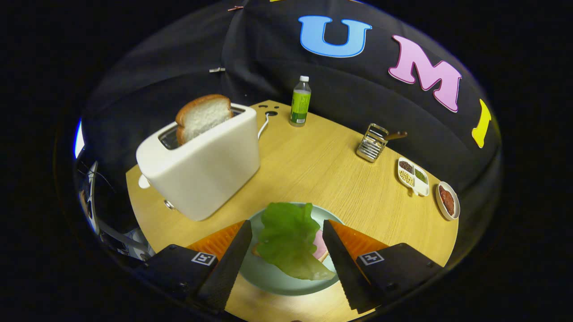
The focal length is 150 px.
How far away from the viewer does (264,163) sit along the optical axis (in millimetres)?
370

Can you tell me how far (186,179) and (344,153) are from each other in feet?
1.401

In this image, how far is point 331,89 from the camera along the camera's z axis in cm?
53.9

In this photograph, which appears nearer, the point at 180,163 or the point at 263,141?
the point at 180,163

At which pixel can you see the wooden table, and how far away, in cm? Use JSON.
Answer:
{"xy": [313, 165], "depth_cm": 38.8}

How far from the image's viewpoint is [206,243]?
0.281 ft

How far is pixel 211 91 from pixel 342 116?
74.8cm

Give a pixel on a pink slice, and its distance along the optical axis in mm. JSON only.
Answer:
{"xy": [320, 247], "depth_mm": 198}

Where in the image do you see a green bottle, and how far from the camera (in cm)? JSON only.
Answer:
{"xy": [300, 102], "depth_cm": 45.2}

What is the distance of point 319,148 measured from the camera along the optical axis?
448 millimetres

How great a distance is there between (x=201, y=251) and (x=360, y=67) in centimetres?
70.1

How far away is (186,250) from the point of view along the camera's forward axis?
62 mm

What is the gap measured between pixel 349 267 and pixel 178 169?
0.201 metres

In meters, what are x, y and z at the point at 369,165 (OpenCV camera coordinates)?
(0.251, -0.007, 0.417)

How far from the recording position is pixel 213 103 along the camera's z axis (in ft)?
0.573

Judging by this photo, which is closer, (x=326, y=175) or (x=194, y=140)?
(x=194, y=140)

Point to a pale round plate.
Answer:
(273,279)

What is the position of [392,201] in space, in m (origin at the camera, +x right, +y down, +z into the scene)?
(0.276, 0.108, 0.316)

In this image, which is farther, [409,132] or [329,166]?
[409,132]

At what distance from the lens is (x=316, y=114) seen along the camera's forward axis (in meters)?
0.668

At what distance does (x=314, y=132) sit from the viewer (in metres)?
0.517

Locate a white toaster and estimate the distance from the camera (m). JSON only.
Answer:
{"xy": [201, 176], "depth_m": 0.181}

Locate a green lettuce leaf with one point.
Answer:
[288,241]
